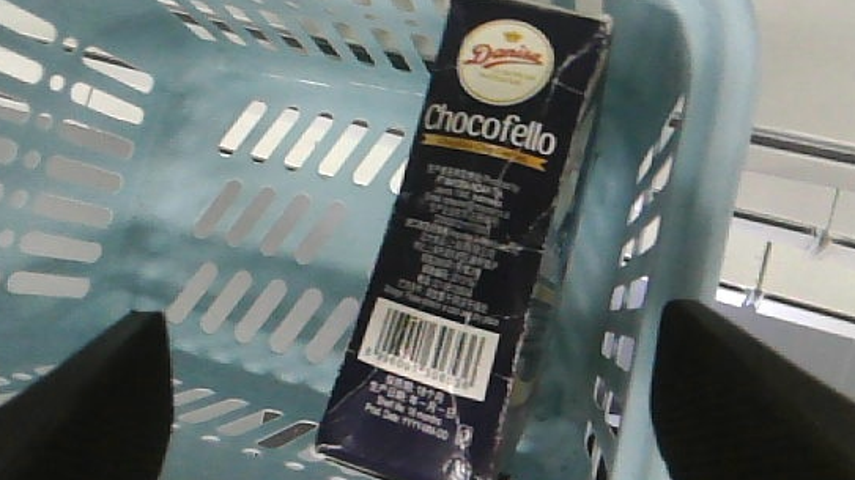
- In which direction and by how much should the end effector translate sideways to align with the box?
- 17 millimeters right.
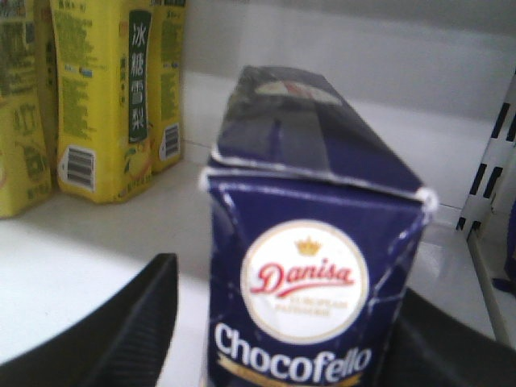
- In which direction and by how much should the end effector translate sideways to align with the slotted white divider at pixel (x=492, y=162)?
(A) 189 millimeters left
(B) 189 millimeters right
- (B) 189 millimeters right
